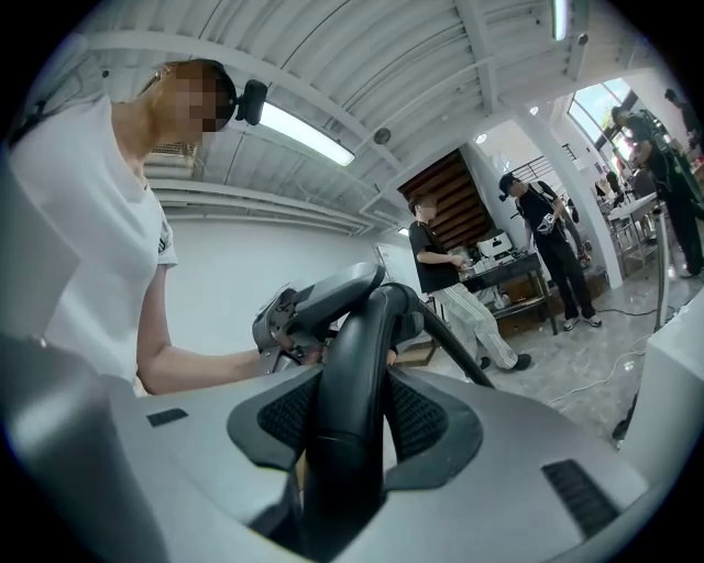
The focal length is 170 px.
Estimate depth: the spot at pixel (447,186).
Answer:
I'd say 257.9 centimeters.
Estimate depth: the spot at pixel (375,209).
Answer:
I'd say 300.7 centimeters.
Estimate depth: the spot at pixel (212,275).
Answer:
I'd say 146.1 centimeters.
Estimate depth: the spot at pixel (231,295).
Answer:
I'd say 155.0 centimeters.
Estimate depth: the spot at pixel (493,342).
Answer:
I'd say 108.1 centimeters.
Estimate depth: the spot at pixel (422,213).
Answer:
I'd say 144.7 centimeters.
